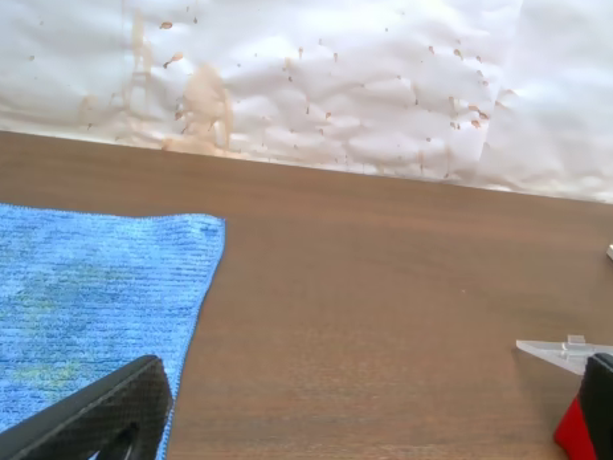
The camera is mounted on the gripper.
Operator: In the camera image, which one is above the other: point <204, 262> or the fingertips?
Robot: Point <204, 262> appears above the fingertips in the camera image.
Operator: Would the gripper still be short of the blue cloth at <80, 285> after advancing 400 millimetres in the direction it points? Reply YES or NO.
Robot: NO
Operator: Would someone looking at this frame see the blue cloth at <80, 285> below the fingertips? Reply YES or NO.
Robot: NO.
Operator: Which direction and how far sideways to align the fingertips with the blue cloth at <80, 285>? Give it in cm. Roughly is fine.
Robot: I'd say 24 centimetres left.
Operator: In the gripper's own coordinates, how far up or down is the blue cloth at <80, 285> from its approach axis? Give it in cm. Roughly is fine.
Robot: It's 13 centimetres down in the gripper's frame.
